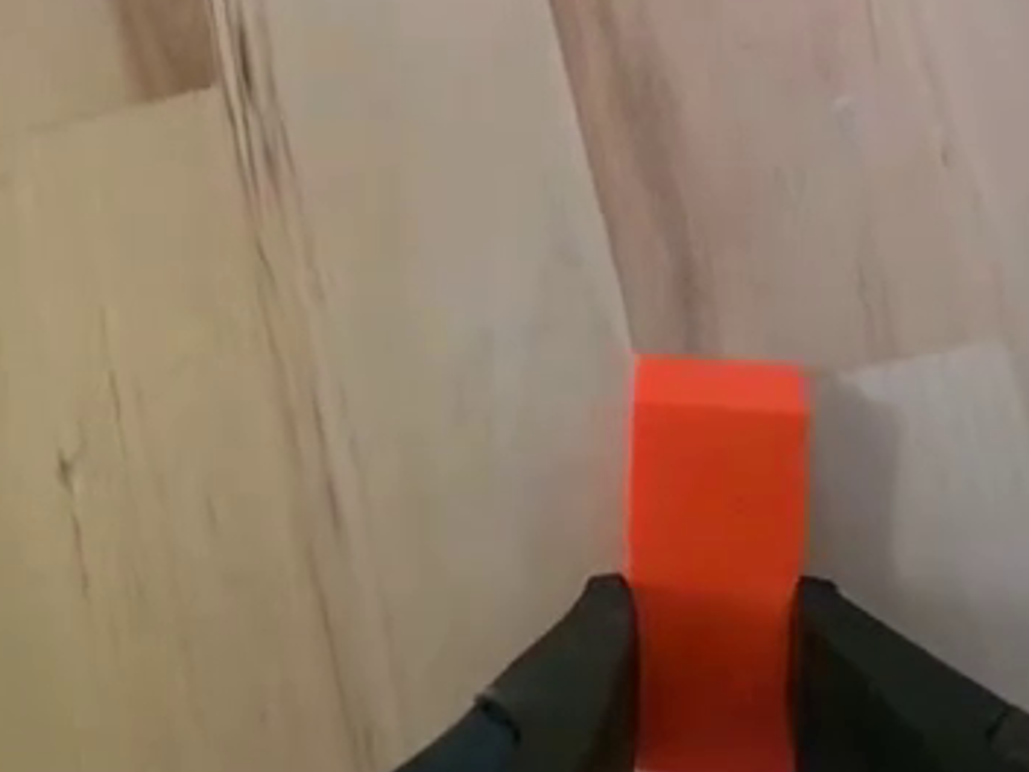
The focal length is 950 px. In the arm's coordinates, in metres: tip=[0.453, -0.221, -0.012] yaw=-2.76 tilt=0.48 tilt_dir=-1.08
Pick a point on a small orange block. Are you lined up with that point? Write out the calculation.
Small orange block: pixel (717, 504)
Where the gripper would land: (728, 632)
Offset right in the picture ≈ -0.001 m
Offset up in the picture ≈ 0.013 m
Picture right, in the arm's axes = (cos(yaw), sin(yaw)) = (cos(-2.76), sin(-2.76)) = (-0.928, -0.372)
Picture up, in the arm's axes = (-sin(yaw), cos(yaw)) = (0.372, -0.928)
Move = offset right × picture right + offset up × picture up = -0.001 × (-0.928, -0.372) + 0.013 × (0.372, -0.928) = (0.006, -0.012) m
Target = tip + move = (0.453, -0.221) + (0.006, -0.012) = (0.459, -0.233) m
Length of the move = √(0.006² + (-0.012)²) = 0.013 m
Lined up (within 0.02 m)? 0.013 < 0.02, so yes
